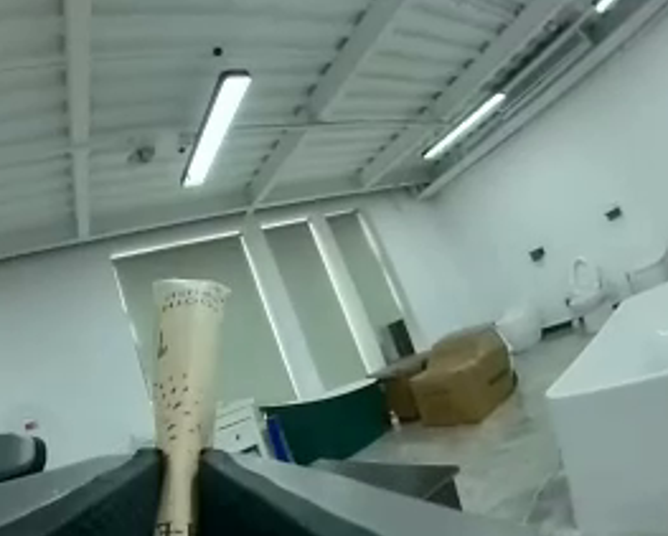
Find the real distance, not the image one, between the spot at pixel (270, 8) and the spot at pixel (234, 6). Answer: 0.25 metres.
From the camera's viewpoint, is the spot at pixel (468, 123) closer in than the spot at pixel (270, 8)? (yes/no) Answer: No.
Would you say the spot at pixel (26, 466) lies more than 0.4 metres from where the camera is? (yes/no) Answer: No.
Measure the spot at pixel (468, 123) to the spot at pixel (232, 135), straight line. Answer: 2.62 metres.
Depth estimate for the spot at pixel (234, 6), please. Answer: 1.91 metres.
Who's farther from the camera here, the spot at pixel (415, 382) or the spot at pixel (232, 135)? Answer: The spot at pixel (415, 382).
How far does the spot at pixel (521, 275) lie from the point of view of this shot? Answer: 5.42 metres.
